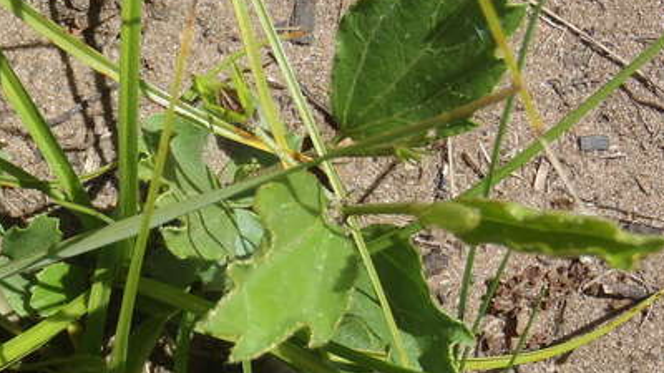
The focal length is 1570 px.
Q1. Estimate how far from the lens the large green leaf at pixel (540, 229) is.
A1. It's 28.5 cm away.

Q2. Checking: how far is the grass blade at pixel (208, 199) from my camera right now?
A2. About 32.6 cm.

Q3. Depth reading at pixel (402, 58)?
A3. Looks like 35.9 cm.

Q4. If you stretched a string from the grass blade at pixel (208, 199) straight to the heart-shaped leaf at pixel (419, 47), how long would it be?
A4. That's roughly 6.6 cm.

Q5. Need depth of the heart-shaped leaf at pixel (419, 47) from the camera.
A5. The heart-shaped leaf at pixel (419, 47) sits about 35.7 cm away.

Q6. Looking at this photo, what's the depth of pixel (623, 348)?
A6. Looks like 42.4 cm.

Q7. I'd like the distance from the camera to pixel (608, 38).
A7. I'd say 42.9 cm.

